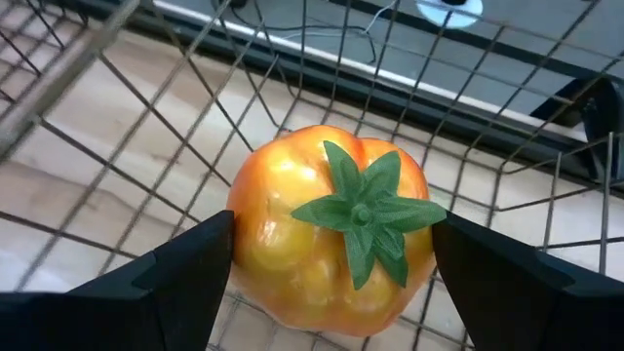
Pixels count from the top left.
From the viewpoint of this photo, point <297, 90> is 246 mm away.
The distance from the camera to the orange tomato at pixel <330, 233> is 98 mm.
Between point <265, 269> and point <504, 164>, the lens is nearest to point <265, 269>.
The depth of point <325, 249> is 98 mm.
Looking at point <542, 315> and point <25, 85>, what sits nearer the lens is point <542, 315>.
From the viewpoint of this photo, point <378, 241> is 98 mm away.
